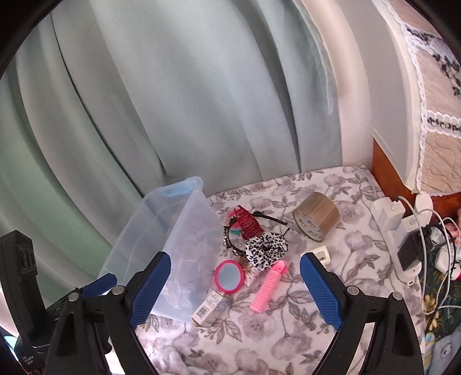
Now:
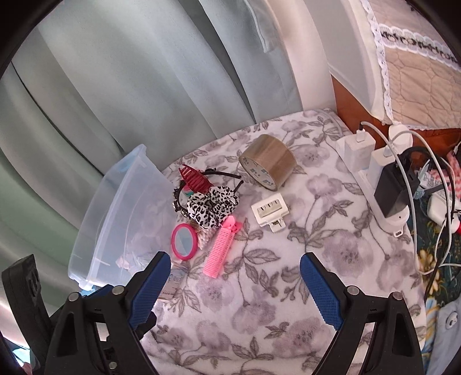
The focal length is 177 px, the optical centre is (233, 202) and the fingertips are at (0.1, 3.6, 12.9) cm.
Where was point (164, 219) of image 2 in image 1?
[204, 250]
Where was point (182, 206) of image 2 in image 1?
[234, 245]
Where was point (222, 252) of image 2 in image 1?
[270, 291]
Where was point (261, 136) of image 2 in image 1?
[316, 194]
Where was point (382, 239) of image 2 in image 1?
[398, 287]
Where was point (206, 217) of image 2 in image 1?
[262, 261]
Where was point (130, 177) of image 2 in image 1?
[187, 210]
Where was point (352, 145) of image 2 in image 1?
[388, 213]
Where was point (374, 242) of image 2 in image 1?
[392, 289]
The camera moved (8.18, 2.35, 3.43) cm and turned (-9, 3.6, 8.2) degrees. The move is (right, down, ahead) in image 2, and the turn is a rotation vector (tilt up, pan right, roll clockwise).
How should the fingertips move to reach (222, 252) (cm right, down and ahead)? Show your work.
In image 1: (270, 291)
Lens distortion: too large to triangulate
Depth by eye ≈ 26.9 cm
Right of the camera ≈ -1.7 cm
Down from the camera ≈ 7.8 cm
Offset = (right, down, depth) − fingertips = (-1.7, 7.8, 26.9) − (0.1, 3.6, 12.9) = (-1.8, 4.2, 14.0) cm
Between the fingers? no
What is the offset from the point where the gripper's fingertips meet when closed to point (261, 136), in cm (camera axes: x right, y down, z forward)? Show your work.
In image 1: (316, 194)
Lens distortion: too large to triangulate
Depth by eye ≈ 27.1 cm
Right of the camera ≈ 4.6 cm
Down from the camera ≈ -10.8 cm
Offset = (right, down, depth) − fingertips = (4.6, -10.8, 27.1) − (0.1, 3.6, 12.9) = (4.5, -14.4, 14.2) cm
Between the fingers? no
